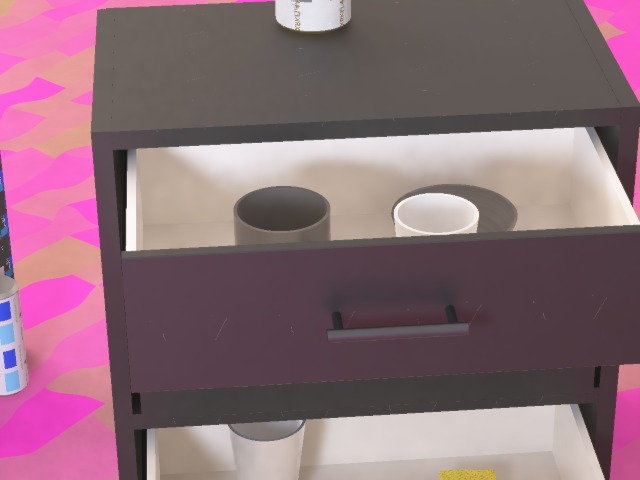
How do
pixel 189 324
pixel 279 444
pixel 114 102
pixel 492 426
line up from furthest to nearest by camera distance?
pixel 492 426
pixel 279 444
pixel 114 102
pixel 189 324

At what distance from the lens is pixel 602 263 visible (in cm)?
148.1

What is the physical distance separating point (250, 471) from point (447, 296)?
414 mm

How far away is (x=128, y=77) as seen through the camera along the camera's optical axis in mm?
1687

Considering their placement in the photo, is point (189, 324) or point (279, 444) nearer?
point (189, 324)

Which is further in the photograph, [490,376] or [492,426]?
[492,426]

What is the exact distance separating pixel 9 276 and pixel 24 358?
0.103 meters

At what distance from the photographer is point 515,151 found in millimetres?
1741

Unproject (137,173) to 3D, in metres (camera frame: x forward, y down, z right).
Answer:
(1.654, -0.060, -0.165)

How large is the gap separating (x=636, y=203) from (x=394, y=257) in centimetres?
104.3

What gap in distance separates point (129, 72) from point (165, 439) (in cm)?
40.4

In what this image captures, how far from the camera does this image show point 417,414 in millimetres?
1890

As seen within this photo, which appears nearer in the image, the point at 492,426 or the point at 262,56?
the point at 262,56

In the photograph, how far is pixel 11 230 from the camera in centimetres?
239.2

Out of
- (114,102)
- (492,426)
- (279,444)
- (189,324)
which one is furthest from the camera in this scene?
(492,426)

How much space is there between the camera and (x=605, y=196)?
63.69 inches

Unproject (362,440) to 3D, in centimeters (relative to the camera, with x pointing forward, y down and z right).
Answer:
(190.0, 20.8, 4.4)

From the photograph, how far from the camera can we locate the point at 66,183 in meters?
2.504

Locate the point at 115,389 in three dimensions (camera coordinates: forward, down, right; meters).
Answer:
(1.724, 0.141, -0.193)

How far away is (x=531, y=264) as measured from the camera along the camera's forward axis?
4.842 ft

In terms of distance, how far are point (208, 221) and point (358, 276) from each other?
0.318m

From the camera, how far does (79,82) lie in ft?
9.143

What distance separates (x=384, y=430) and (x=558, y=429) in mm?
180
